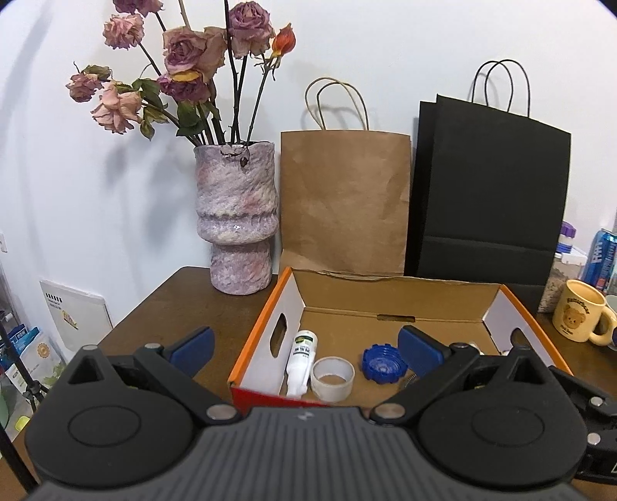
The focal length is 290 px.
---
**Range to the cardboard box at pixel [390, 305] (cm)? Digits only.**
41.0

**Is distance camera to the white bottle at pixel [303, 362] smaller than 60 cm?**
yep

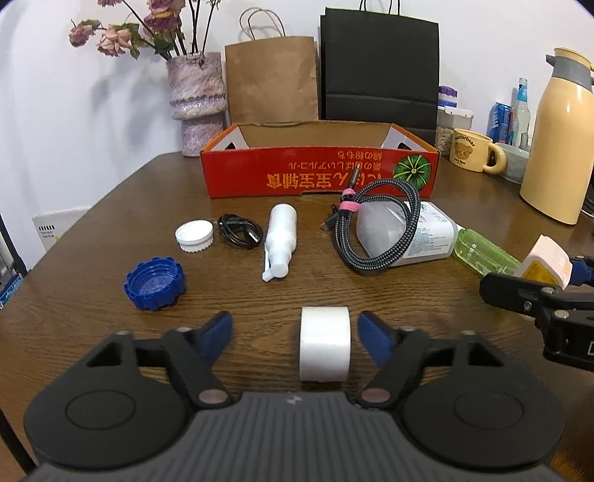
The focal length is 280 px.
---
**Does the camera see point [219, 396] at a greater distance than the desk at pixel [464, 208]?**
nope

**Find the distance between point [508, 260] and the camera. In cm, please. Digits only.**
20.1

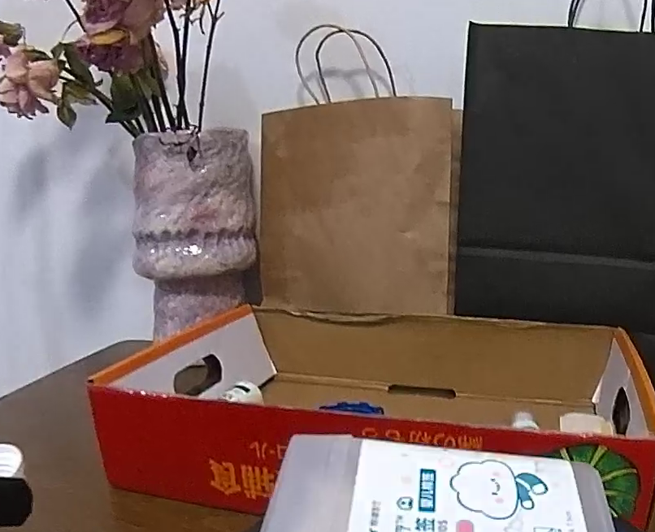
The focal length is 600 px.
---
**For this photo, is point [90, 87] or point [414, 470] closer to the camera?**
point [414, 470]

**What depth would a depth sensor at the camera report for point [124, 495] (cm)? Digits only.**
35.4

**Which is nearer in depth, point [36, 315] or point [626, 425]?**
point [626, 425]

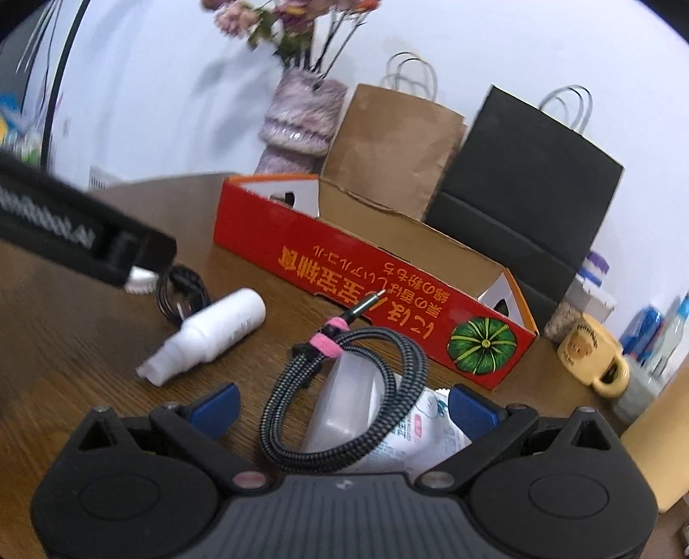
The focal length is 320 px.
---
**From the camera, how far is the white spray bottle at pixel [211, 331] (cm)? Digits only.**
17.6

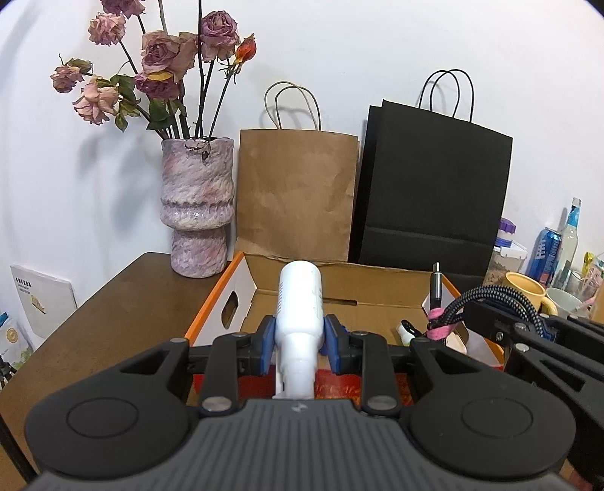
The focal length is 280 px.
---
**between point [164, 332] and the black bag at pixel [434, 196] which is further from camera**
black bag at pixel [434, 196]

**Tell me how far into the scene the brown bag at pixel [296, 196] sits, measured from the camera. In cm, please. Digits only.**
47.0

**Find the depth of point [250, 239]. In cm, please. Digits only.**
51.4

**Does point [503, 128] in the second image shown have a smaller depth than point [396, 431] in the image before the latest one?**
nope

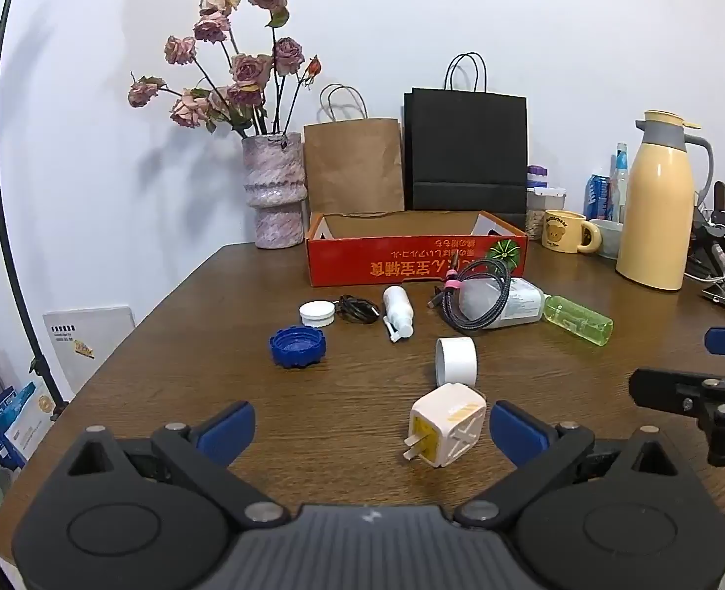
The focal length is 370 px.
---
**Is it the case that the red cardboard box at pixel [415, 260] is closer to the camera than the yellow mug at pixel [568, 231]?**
yep

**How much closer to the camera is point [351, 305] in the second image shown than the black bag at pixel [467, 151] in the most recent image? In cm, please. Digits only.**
49.4

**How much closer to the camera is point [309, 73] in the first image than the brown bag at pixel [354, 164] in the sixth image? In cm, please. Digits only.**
33.6

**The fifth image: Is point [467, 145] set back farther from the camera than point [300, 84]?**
nope

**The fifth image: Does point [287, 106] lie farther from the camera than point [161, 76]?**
yep

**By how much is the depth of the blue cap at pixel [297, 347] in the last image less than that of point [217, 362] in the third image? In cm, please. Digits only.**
13.0

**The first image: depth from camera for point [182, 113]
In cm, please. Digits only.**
36.0

